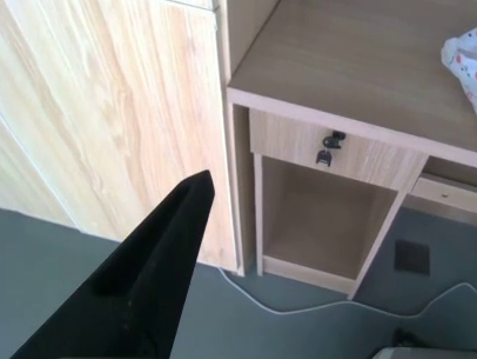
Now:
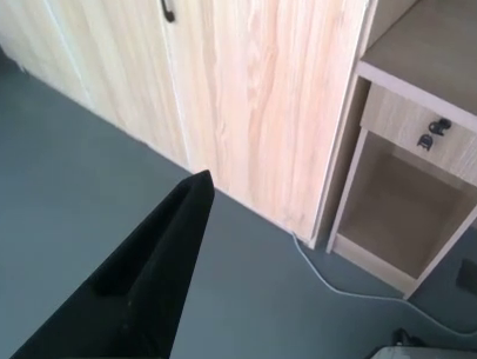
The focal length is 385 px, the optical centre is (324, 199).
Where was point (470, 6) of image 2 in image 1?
out of view
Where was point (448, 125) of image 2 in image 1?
[342, 136]
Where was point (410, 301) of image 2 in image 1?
[355, 300]
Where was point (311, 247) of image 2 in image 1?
[241, 275]
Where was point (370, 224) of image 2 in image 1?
[295, 235]
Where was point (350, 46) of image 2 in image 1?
[212, 74]
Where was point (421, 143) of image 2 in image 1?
[320, 159]
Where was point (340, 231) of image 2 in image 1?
[265, 253]
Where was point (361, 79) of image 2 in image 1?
[236, 106]
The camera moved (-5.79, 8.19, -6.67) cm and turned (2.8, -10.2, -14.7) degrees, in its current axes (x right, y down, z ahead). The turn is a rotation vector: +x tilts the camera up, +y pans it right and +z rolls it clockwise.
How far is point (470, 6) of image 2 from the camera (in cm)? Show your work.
In image 1: out of view, so can't triangulate
Estimated depth ≈ 80.9 cm
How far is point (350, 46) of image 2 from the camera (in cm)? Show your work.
In image 1: (212, 74)
Lens distortion: small
With the camera's turn undone = (212, 74) rotated by (-2.8, 10.2, 14.7) degrees = (315, 83)
Disparity in y = 83 - 46 = 37 px
Pixels from centre = 83 - 199 = -116 px
Depth = (focal length · move down - pixels from centre · move ahead) / disparity = (385 · 8.19 - (-116) · (-6.67)) / 37 = (3153.15 - 773.72) / 37 = 2379.43 / 37 = 64.3 cm
